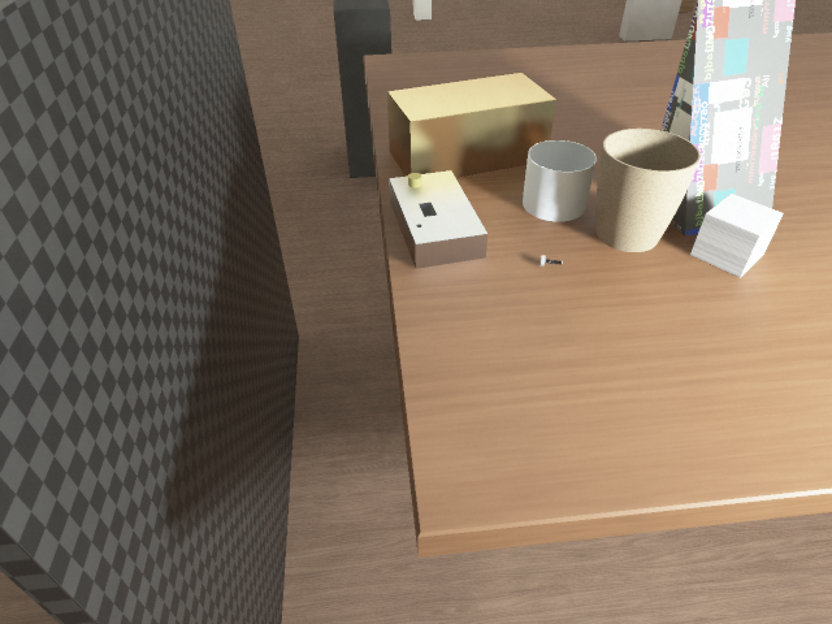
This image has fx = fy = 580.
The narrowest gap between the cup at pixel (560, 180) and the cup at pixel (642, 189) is 0.012 m.
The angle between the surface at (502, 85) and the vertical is 90 degrees.
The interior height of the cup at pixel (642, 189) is 0.082 m.
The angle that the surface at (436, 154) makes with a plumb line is 0 degrees.
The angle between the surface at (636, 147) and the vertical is 4 degrees.
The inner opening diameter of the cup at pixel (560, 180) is 0.064 m.
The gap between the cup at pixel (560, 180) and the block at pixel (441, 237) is 0.065 m.
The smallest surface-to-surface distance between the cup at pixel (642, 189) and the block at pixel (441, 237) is 0.109 m.
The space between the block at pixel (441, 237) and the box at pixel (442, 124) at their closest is 0.026 m.
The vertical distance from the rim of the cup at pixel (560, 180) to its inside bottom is 0.050 m.
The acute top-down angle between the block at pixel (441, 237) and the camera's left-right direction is 77 degrees.
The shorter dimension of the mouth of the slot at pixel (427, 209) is 0.012 m.
